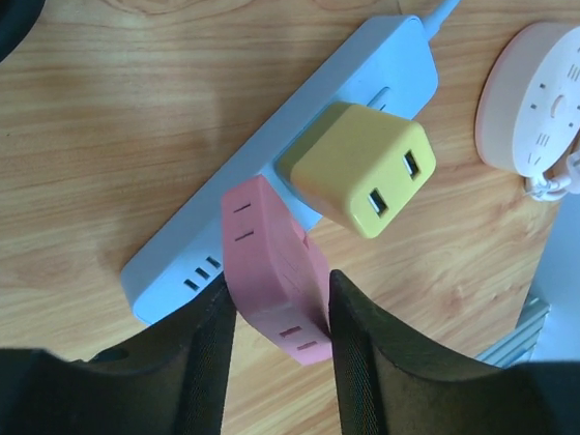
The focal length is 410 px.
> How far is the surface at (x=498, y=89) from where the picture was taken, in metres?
The camera is 0.257 m from the surface at (x=498, y=89).
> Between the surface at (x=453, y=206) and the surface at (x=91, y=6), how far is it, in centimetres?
About 26.4 cm, straight-line.
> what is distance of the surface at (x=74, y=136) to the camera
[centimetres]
It's roughly 14.2 cm from the lens.
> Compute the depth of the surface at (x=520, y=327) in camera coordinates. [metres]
Estimated at 0.517 m.
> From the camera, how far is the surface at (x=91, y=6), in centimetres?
Close to 13.0 cm.
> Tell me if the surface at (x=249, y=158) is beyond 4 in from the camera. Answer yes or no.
yes
